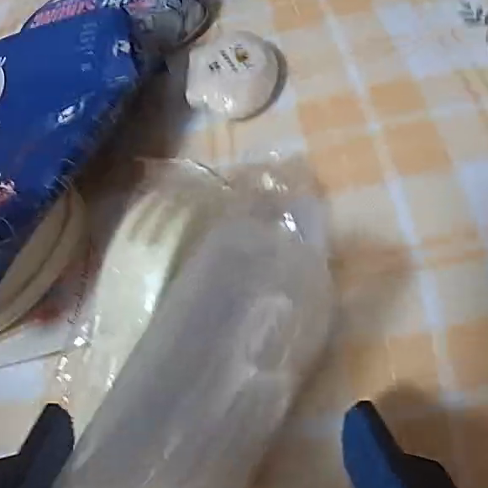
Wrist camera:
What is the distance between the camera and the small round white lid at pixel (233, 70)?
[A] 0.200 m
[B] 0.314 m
[A]
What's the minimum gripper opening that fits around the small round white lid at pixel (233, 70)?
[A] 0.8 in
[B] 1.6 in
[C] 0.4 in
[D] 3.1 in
[B]
